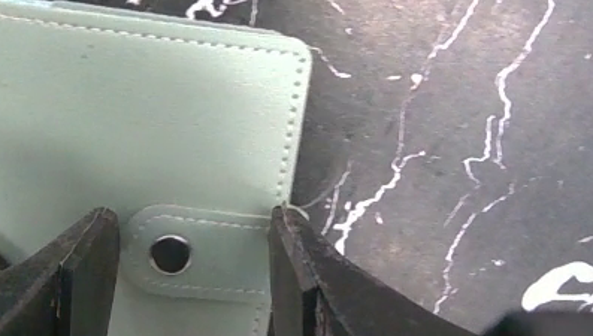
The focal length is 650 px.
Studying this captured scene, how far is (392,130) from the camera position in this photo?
0.162 m

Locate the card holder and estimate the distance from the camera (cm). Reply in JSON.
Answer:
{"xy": [129, 112], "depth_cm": 14.3}

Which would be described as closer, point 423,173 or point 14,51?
point 14,51

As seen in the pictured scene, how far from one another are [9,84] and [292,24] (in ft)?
0.220

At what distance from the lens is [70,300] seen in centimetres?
9.5

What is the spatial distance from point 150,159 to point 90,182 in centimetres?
1.6

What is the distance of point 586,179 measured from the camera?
169mm

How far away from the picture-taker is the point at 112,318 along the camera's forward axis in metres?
0.156

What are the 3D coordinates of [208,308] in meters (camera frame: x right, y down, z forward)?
(-0.022, 0.034, 0.158)

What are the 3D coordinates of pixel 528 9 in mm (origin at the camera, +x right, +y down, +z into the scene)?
(54, -37, 157)

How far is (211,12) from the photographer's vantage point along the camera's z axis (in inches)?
6.00

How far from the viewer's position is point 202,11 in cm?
15.2

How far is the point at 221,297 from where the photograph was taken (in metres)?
0.157

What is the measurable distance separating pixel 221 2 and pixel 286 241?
0.063 meters

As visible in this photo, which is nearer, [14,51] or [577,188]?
[14,51]

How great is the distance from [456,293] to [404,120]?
0.048m

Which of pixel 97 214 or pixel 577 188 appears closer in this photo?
pixel 97 214

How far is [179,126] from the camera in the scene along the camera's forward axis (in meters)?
0.145
